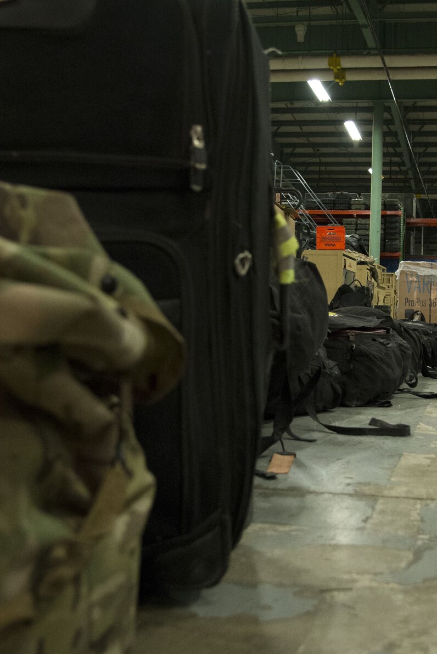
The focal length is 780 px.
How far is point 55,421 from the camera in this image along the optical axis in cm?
67

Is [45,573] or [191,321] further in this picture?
[191,321]

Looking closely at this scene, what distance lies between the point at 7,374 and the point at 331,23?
10119 mm

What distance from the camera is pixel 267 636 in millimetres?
989

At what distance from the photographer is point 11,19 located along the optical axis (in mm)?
980

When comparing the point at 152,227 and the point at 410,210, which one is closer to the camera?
the point at 152,227

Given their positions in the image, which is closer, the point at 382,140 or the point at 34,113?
the point at 34,113

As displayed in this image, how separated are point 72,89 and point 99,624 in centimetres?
65

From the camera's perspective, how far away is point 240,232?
1.07m

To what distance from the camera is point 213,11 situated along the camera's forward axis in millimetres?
1024

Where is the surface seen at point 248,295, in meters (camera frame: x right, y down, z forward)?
(0.04, -0.04, 1.08)

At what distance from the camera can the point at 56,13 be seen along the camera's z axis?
3.22ft

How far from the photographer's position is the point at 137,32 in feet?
3.25

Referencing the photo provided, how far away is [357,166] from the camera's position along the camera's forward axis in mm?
18113

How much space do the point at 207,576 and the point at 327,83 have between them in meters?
11.5

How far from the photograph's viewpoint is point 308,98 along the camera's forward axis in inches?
463

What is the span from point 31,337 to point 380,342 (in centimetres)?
326

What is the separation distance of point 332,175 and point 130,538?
18957 mm

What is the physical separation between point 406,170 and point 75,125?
18646 mm

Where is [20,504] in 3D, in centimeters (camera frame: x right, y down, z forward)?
(-16, 14, 63)

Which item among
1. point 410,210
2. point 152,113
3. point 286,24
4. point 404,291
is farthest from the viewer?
point 410,210

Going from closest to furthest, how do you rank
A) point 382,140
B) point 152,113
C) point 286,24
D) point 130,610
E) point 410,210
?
1. point 130,610
2. point 152,113
3. point 286,24
4. point 382,140
5. point 410,210

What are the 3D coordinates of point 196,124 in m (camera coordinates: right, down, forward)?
(-0.03, -0.27, 1.01)
